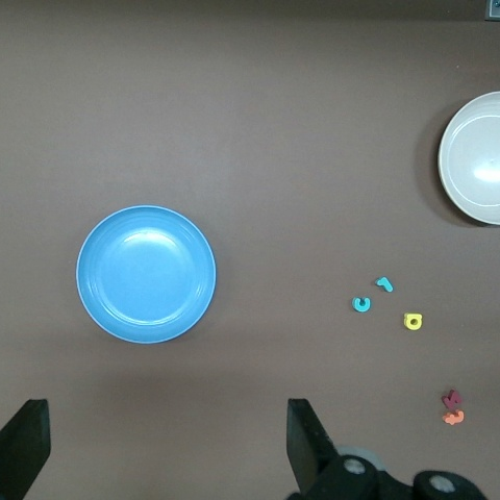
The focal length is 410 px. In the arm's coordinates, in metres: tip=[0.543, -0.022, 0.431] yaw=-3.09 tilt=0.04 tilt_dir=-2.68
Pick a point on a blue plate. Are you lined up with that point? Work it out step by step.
Blue plate: pixel (145, 274)
Going straight down, the gripper lands at: (176, 276)
Gap right in the image ~ -0.046 m
Gap up in the image ~ 0.003 m
Image right, in the arm's axes = (cos(yaw), sin(yaw)) = (cos(-3.09), sin(-3.09)) = (-0.999, -0.052)
Image up, in the arm's axes = (-sin(yaw), cos(yaw)) = (0.052, -0.999)
Move = gap right * image right + gap up * image up = -0.046 * (-0.999, -0.052) + 0.003 * (0.052, -0.999) = (0.046, -0.001) m
Target = tip + move = (0.543, -0.022) + (0.046, -0.001) = (0.589, -0.023) m
Length of the move = sqrt(0.046**2 + (-0.001)**2) = 0.046 m
Lined up (within 0.02 m)? 0.046 >= 0.02, so no
